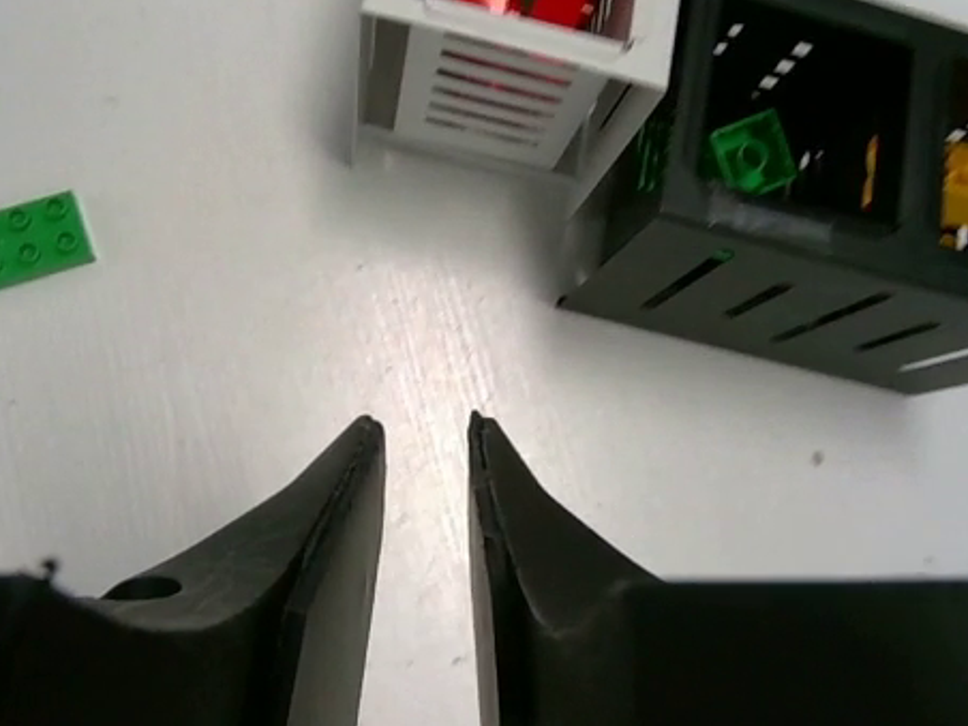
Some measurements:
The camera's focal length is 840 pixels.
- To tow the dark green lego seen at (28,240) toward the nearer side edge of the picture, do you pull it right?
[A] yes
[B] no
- B
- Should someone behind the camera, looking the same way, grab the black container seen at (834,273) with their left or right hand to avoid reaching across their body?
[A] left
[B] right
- B
